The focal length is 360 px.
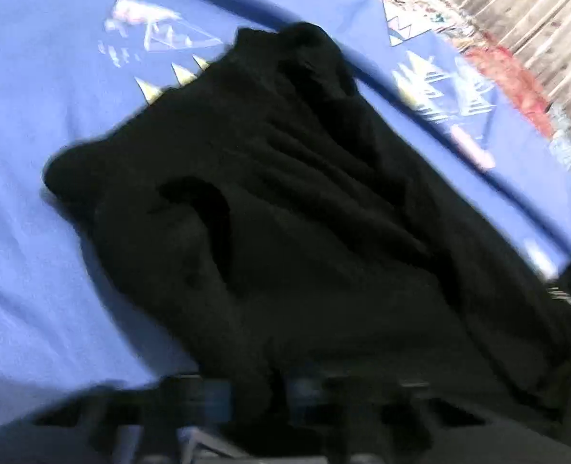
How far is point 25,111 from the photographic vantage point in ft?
0.526

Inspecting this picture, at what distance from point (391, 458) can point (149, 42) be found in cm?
32.2

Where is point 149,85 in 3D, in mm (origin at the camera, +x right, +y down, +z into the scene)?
(-91, -104, 218)

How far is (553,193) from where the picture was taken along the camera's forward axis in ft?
1.537

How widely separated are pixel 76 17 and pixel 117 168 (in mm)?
237

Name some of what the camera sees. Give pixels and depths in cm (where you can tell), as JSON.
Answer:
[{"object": "blue printed bedsheet", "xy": [2, 184], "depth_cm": 13.3}, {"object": "red-patterned fabric", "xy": [505, 74], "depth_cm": 51.0}, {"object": "light curtain", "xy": [548, 17]}]

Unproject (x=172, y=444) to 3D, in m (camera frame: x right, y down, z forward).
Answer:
(-0.023, 0.042, 0.060)

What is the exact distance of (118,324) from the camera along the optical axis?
0.131m

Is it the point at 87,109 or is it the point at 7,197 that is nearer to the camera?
the point at 7,197

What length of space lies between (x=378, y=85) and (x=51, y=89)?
36.2cm

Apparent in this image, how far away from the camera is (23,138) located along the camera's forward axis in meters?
0.151

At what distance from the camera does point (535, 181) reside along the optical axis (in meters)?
0.457

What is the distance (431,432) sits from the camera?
6.3 cm

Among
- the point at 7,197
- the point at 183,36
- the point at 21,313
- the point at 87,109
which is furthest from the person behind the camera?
the point at 183,36

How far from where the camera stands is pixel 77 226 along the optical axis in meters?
0.144

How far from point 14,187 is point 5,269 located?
0.147 ft

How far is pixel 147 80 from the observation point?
22.1 cm
